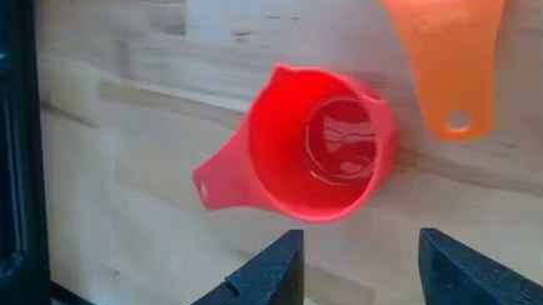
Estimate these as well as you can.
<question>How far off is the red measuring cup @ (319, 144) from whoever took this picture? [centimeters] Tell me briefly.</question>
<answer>The distance between the lens and the red measuring cup @ (319, 144) is 25.4 centimeters.</answer>
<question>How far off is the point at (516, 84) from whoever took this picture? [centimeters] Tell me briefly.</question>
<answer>The distance between the lens and the point at (516, 84) is 19.0 centimeters.</answer>
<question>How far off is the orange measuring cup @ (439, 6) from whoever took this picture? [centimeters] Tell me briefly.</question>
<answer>The distance between the lens and the orange measuring cup @ (439, 6) is 15.6 centimeters.</answer>
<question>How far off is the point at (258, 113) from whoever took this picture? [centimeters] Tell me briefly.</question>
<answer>The distance between the lens and the point at (258, 113) is 22.4 centimeters.</answer>
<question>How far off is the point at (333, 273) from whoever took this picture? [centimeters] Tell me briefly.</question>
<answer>The distance between the lens and the point at (333, 273) is 26.7 centimeters.</answer>
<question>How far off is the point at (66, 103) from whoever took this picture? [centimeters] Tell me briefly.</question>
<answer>The distance between the lens and the point at (66, 103) is 39.8 centimeters.</answer>
